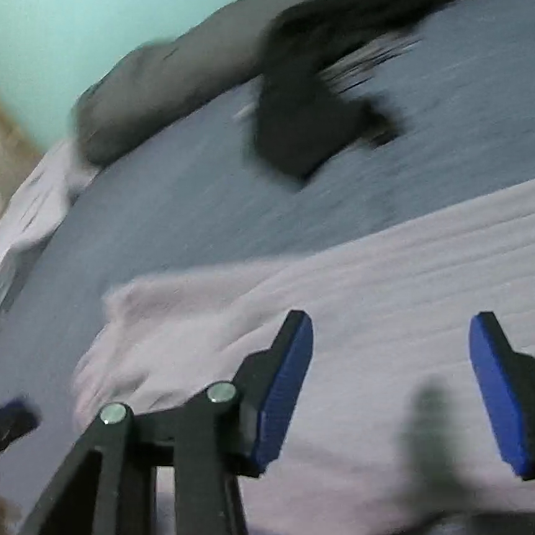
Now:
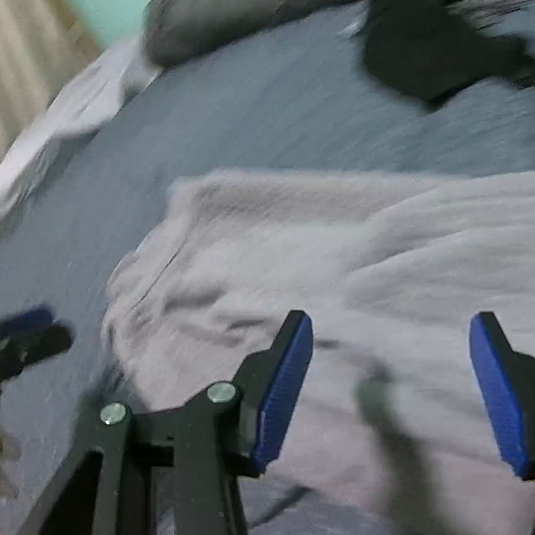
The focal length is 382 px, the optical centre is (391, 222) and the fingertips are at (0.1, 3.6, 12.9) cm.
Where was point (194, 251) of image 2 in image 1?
[127, 347]
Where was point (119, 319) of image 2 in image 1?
[85, 409]
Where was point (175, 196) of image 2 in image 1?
[110, 303]
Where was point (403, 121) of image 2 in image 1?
[281, 201]
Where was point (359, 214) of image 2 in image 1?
[236, 299]
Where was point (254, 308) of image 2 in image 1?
[169, 386]
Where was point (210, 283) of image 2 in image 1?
[138, 372]
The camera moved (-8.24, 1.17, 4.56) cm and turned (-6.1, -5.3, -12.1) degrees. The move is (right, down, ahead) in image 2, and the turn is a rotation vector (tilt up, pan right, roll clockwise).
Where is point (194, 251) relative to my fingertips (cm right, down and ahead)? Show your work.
Same point in image 1: (127, 347)
Lens distortion: too large to triangulate
Depth by eye ≈ 25.4 cm
Right of the camera ≈ -14.5 cm
Down from the camera ≈ 2.1 cm
From the fingertips = (right, down, depth) - fingertips = (-14.5, 2.1, 25.4) - (0.1, 3.6, 12.9) = (-14.6, -1.5, 12.5) cm
Between the fingers? no
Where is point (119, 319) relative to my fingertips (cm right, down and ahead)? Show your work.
Same point in image 1: (85, 409)
Lens distortion: too large to triangulate
Depth by eye ≈ 21.8 cm
Right of the camera ≈ -19.7 cm
Down from the camera ≈ 7.1 cm
From the fingertips = (right, down, depth) - fingertips = (-19.7, 7.1, 21.8) - (0.1, 3.6, 12.9) = (-19.8, 3.5, 8.9) cm
Between the fingers? no
